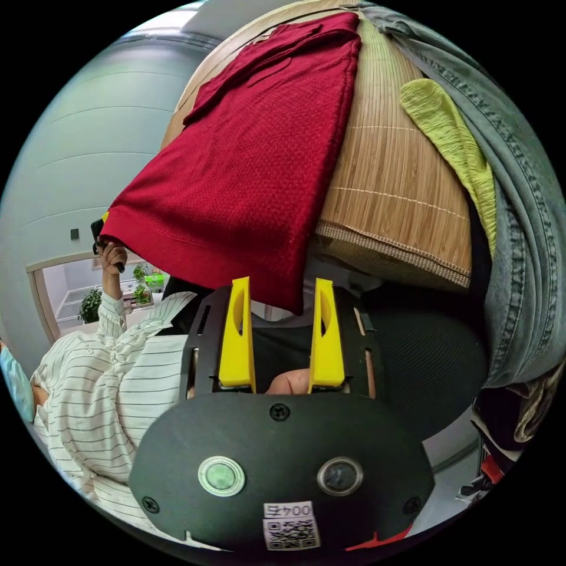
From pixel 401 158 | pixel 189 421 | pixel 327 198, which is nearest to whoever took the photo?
pixel 189 421

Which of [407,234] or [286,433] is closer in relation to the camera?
[286,433]

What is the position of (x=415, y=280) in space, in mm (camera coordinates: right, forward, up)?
(132, 134, 6)

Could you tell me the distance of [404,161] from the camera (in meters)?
0.09

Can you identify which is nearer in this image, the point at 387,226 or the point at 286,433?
the point at 286,433

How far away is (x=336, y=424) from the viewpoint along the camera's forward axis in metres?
0.04

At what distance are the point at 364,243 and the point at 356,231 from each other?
0.01m

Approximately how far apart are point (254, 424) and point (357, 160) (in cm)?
19.2

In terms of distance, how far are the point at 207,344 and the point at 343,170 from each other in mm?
175

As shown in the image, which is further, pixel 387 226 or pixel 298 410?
pixel 387 226

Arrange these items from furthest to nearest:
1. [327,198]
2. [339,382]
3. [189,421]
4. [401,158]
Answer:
[327,198] > [401,158] > [339,382] > [189,421]

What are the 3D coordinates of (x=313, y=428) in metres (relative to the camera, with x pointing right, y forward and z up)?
(0.009, 0.040, -0.045)

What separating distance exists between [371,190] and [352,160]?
3.8 centimetres

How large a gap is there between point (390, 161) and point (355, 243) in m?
0.08

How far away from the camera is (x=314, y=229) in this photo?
6.27 inches

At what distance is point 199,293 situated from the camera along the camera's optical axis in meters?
0.44

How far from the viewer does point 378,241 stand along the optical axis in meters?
0.12

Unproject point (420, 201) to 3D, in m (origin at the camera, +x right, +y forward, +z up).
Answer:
(0.104, 0.090, 0.065)

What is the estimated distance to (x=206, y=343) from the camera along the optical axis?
0.07m

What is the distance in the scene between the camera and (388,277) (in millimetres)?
173

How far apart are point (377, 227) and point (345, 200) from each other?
0.127ft

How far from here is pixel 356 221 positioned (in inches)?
5.02

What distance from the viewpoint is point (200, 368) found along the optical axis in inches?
2.45
